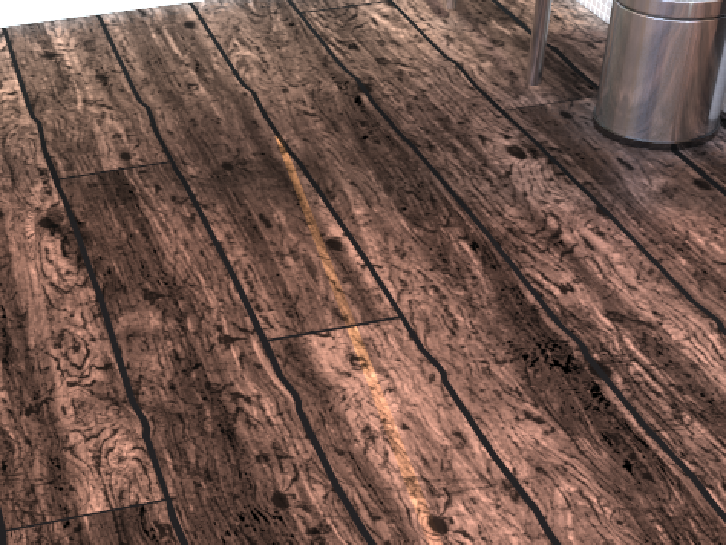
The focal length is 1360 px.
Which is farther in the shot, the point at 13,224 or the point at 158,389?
the point at 13,224

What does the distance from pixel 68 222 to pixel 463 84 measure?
879 millimetres

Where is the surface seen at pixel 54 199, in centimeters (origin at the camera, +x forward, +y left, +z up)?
(232, 53, 13)

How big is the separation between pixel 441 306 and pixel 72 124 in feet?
2.96

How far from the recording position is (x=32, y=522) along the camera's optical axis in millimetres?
1647

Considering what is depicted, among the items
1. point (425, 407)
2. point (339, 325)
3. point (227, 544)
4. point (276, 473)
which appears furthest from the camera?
point (339, 325)

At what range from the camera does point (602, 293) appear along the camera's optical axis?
210 cm

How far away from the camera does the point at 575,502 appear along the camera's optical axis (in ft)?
5.61

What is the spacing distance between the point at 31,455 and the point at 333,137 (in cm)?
99

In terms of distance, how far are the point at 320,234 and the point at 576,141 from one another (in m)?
0.56

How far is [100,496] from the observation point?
169 centimetres

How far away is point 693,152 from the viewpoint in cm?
249

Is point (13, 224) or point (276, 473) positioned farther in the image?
point (13, 224)

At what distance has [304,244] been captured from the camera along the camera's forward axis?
2206 mm

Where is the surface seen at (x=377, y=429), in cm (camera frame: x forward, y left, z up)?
(182, -2, -21)

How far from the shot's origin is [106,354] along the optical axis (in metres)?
1.94

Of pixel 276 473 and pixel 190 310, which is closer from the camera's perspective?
pixel 276 473

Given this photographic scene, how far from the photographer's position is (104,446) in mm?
1772

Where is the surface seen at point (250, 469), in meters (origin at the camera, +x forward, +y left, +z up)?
(1.74, 0.15, -0.25)

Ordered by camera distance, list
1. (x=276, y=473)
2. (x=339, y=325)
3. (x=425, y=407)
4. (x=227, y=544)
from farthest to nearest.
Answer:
1. (x=339, y=325)
2. (x=425, y=407)
3. (x=276, y=473)
4. (x=227, y=544)

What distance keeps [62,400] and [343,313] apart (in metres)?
0.45

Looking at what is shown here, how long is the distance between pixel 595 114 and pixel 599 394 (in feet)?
2.71

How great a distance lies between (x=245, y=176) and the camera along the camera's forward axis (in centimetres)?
240
